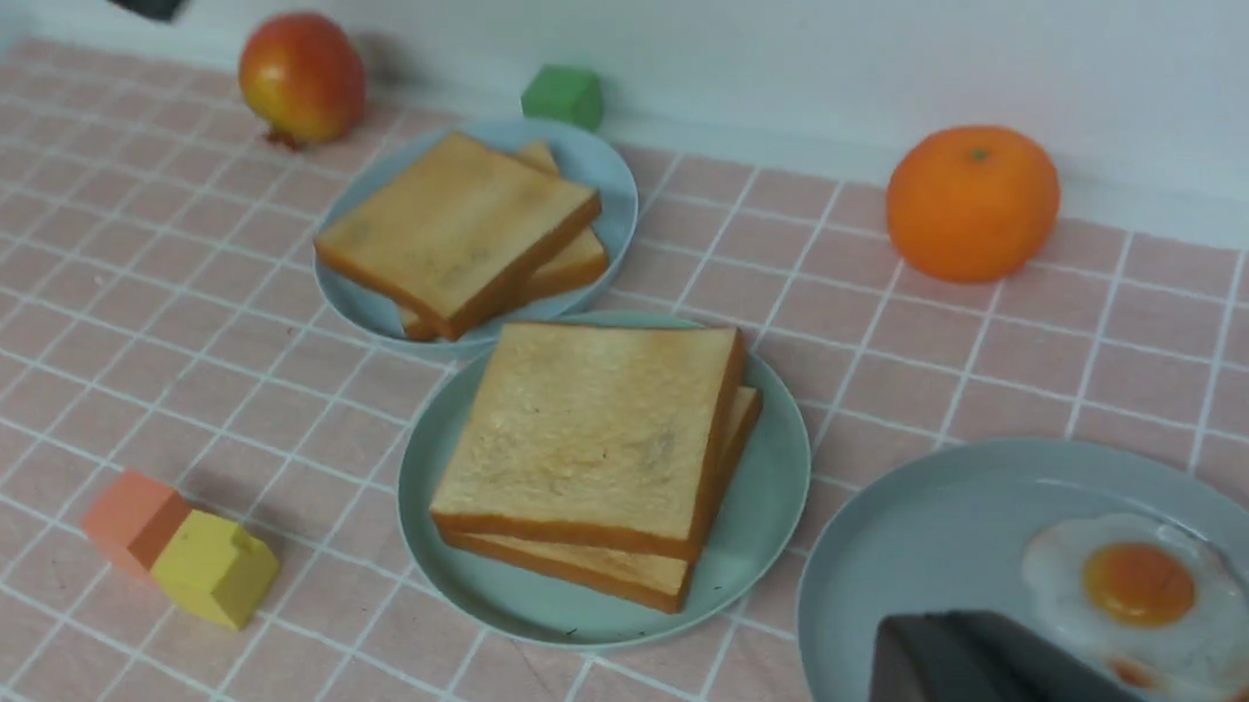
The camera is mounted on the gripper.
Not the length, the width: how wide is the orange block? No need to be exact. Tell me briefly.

The breadth of the orange block is about 4 cm.

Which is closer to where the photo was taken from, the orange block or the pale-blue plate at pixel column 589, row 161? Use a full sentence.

Comparing how far the orange block and the pale-blue plate at pixel column 589, row 161 are from the camera, the nearer is the orange block.

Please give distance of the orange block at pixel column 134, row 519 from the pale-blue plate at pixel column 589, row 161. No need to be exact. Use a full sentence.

The Euclidean distance from the orange block at pixel column 134, row 519 to the pale-blue plate at pixel column 589, row 161 measures 32 cm.

